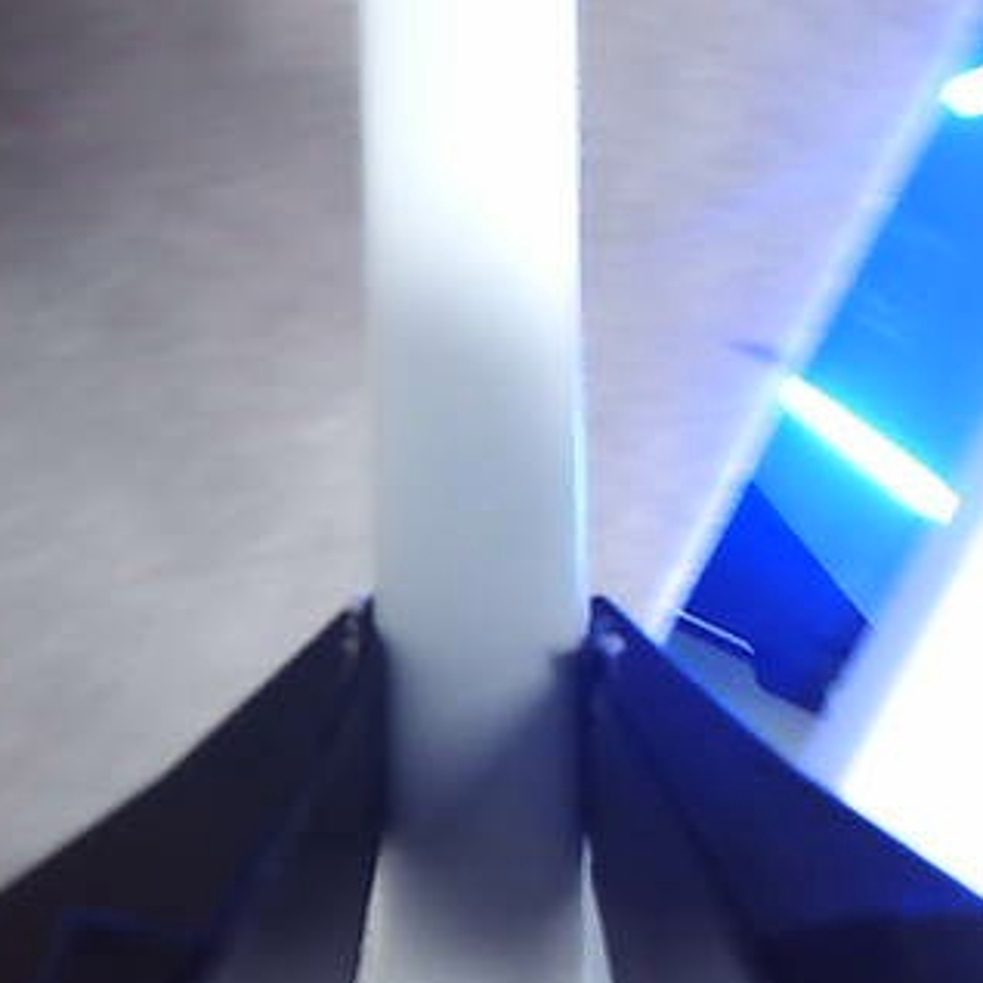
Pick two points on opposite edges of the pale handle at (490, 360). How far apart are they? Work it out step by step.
Physical span ≈ 1.7 cm
Edge pixels: (372, 363), (579, 359)
Span in the image = √((579 − 372)² + (363 − 359)²) = 207 px
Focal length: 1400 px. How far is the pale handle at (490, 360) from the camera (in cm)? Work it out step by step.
Distance from the camera = focal length × physical span ÷ span in the image = 1400 × 1.7 ÷ 207 = 11.5 cm
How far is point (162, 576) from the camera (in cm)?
26.1
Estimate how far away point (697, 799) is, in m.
0.092
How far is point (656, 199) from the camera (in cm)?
25.9
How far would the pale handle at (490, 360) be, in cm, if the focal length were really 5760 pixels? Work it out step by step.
Distance from the camera = focal length × physical span ÷ span in the image = 5760 × 1.7 ÷ 207 = 47.3 cm
